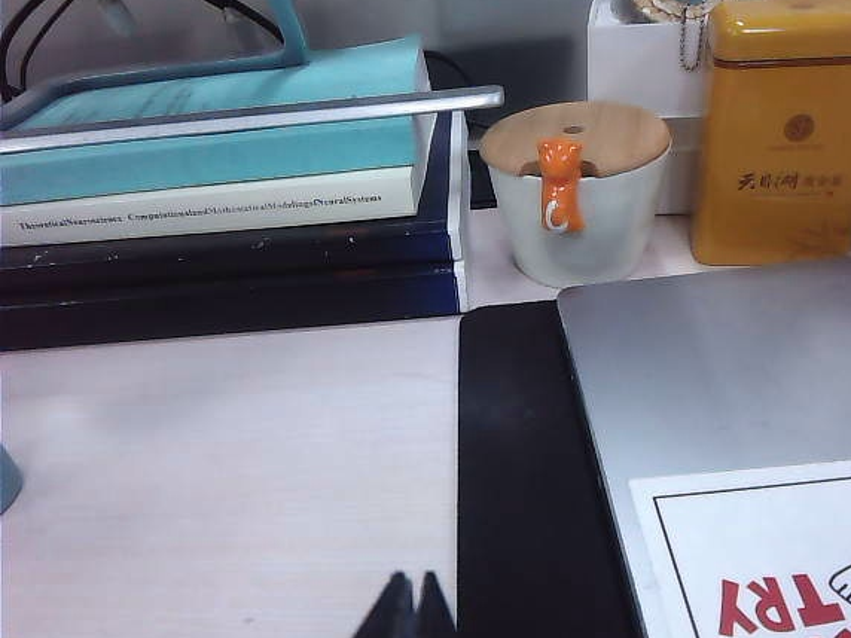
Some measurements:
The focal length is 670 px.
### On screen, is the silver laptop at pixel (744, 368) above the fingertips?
Yes.

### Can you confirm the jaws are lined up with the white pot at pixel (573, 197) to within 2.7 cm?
no

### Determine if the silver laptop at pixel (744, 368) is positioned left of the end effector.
no

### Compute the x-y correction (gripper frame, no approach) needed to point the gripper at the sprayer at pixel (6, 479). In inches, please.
To center the sprayer at pixel (6, 479) on the tool axis, the gripper moves 7.9 in to the left and 5.1 in down.

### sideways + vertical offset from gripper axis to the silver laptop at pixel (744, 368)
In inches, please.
Move the gripper 4.7 in to the right and 3.6 in down.

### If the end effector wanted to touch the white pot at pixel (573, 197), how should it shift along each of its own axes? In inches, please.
The hand-frame displacement from the fingertips to the white pot at pixel (573, 197) is 1.9 in to the right, 1.7 in down and 10.2 in forward.

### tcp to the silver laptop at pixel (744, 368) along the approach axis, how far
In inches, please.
I'd say 7.3 in.

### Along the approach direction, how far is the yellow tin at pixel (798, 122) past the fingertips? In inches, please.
About 10.8 in, forward only.

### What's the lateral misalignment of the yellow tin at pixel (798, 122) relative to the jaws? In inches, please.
It comes to 6.2 in to the right.

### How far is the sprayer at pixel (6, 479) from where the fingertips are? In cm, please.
approx 28.2 cm

